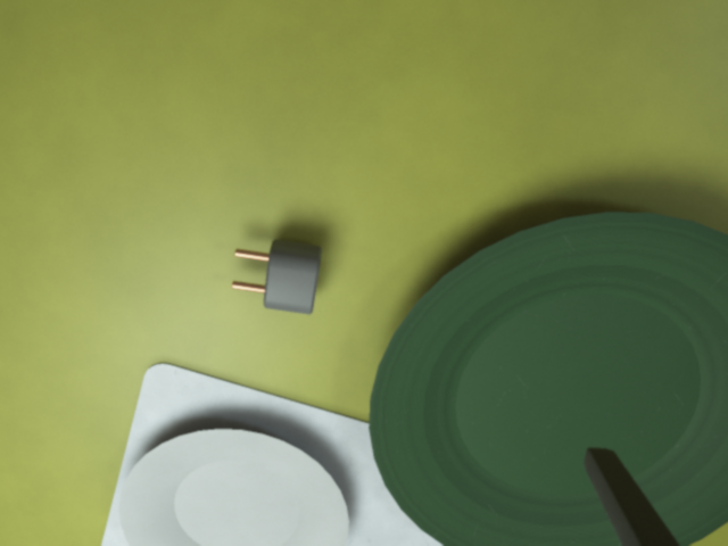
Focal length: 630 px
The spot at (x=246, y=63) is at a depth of 304 millimeters.
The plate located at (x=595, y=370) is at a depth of 371 millimeters.
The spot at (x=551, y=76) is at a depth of 311 millimeters.
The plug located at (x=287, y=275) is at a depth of 323 millimeters.
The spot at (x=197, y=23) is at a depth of 297 millimeters.
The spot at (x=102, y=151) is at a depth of 320 millimeters.
